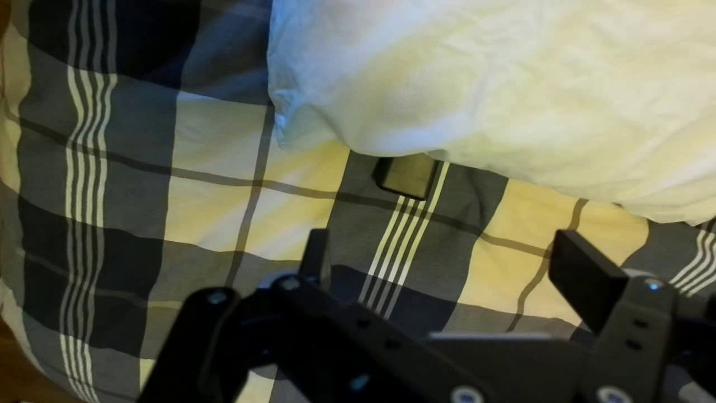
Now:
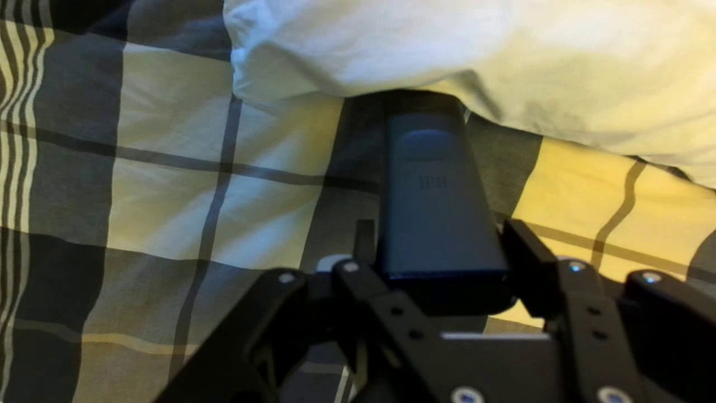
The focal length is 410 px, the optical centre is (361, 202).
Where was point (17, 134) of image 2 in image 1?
[91, 155]
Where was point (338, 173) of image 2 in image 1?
[348, 191]
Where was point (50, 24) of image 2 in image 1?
[114, 71]
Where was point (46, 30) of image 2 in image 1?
[111, 75]
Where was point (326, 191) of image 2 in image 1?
[338, 203]
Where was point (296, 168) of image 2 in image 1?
[313, 188]
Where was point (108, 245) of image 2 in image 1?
[166, 238]
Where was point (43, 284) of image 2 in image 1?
[116, 264]
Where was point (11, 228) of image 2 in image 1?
[89, 223]
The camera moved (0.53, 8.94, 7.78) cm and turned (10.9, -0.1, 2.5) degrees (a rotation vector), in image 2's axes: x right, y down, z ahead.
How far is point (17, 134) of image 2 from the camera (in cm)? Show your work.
Match in image 1: (91, 155)
Lens distortion: small
With the camera's turn undone = (91, 155) rotated by (-10.9, 0.1, -2.5) degrees = (92, 245)
Parallax in y = 245 - 134 = 111 px
Pixels from centre = 245 - 202 = 43 px
Depth = (focal length · move down - pixels from centre · move ahead) / parallax = (410 · 8.94 - 43 · 7.78) / 111 = (3665.4 - 334.54) / 111 = 3330.86 / 111 = 30.0 cm
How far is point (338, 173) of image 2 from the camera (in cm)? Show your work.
Match in image 1: (348, 191)
Lens distortion: small
With the camera's turn undone = (348, 191) rotated by (-10.9, 0.1, -2.5) degrees = (350, 270)
Parallax in y = 270 - 173 = 97 px
Pixels from centre = 270 - 202 = 68 px
Depth = (focal length · move down - pixels from centre · move ahead) / parallax = (410 · 8.94 - 68 · 7.78) / 97 = (3665.4 - 529.04) / 97 = 3136.36 / 97 = 32.3 cm
